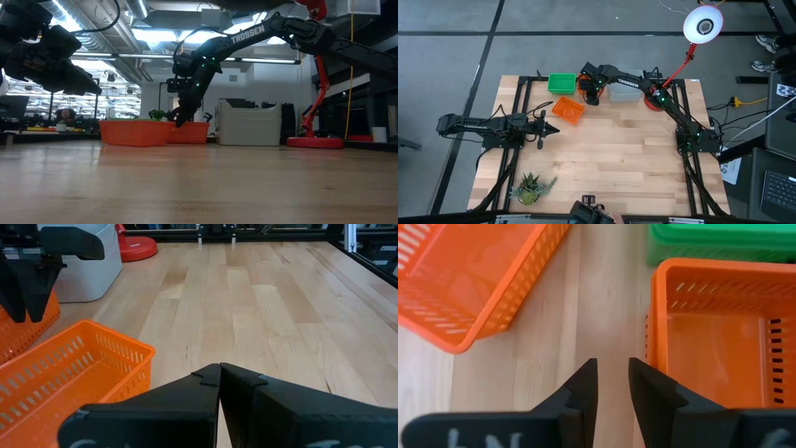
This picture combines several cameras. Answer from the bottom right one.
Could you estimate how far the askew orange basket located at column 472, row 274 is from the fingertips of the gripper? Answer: 139 millimeters
